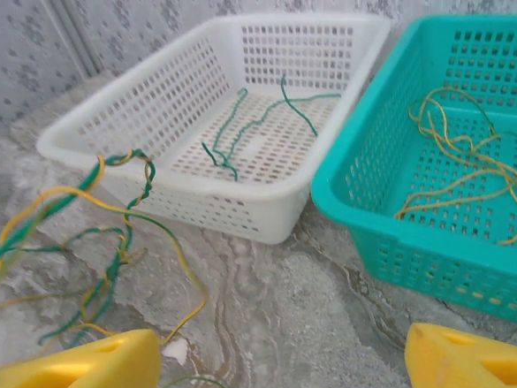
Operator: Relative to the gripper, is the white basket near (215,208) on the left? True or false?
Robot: True.
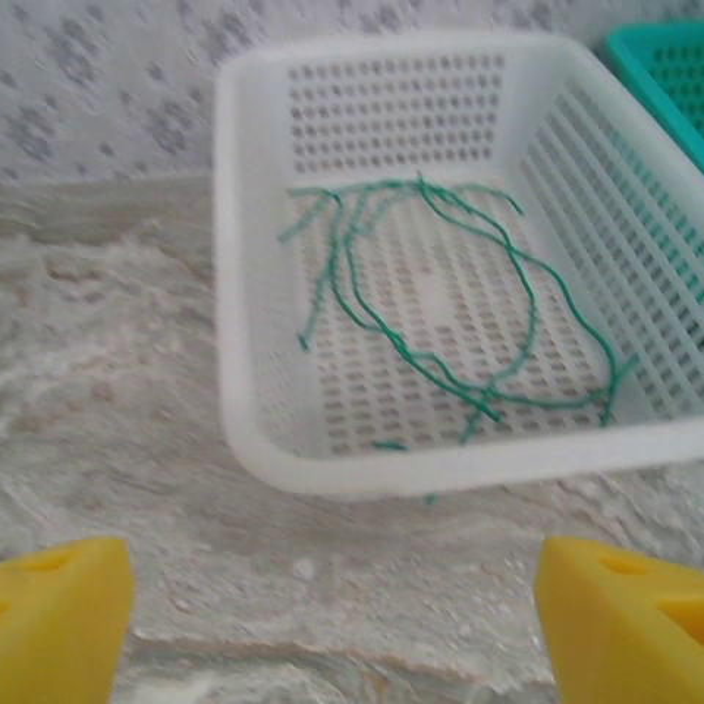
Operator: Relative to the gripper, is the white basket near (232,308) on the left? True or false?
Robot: True.
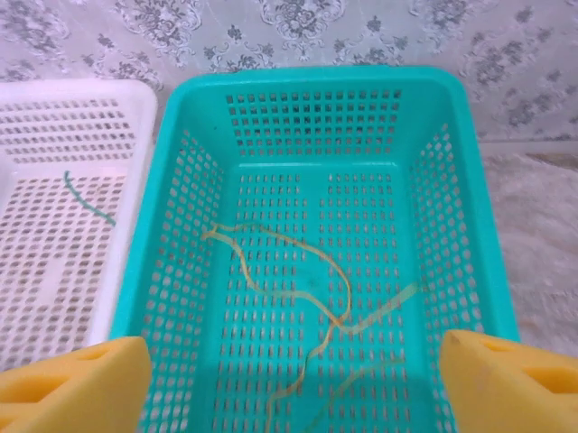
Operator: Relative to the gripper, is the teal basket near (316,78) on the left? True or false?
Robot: False.
